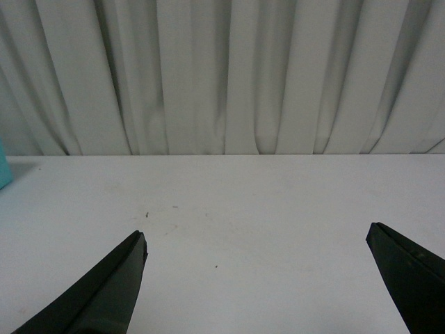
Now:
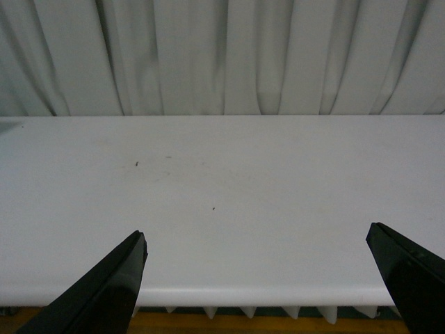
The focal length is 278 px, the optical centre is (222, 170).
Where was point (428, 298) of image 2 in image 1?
on the gripper
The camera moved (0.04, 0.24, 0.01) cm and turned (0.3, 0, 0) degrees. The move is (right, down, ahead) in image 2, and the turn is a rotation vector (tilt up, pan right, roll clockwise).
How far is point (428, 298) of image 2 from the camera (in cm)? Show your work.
Same point in image 1: it moves with the camera, so can't triangulate
Depth by eye ~ 7.3 cm
